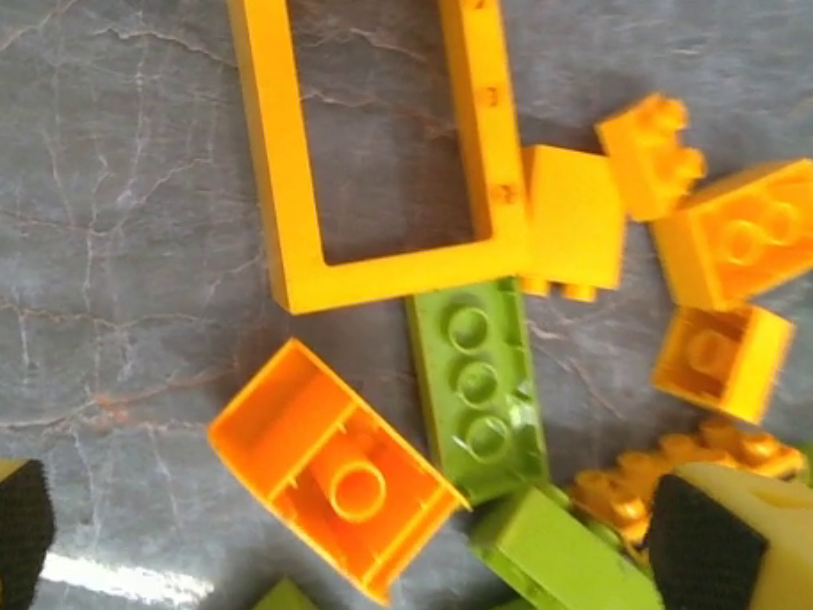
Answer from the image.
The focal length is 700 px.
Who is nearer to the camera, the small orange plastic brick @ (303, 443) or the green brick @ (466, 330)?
It's the small orange plastic brick.
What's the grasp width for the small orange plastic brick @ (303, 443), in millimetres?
Probably around 31 mm.
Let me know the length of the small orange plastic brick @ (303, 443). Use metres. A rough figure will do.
Around 0.06 m, longest side.
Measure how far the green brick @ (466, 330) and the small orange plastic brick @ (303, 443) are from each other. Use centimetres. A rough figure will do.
approx 6 cm
